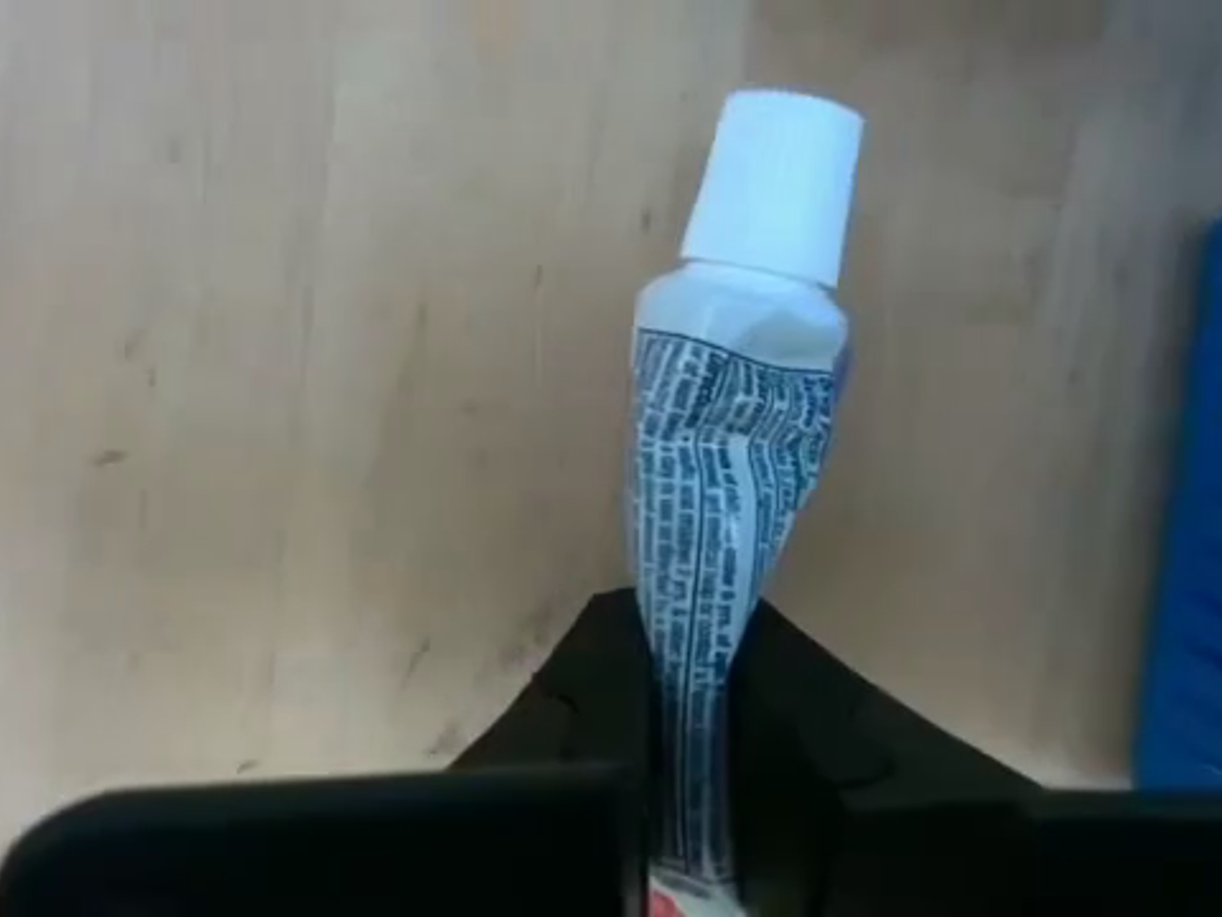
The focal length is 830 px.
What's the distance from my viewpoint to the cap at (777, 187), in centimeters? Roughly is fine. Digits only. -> 8
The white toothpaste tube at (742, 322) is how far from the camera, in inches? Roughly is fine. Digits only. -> 3
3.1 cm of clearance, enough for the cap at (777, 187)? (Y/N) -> Y.
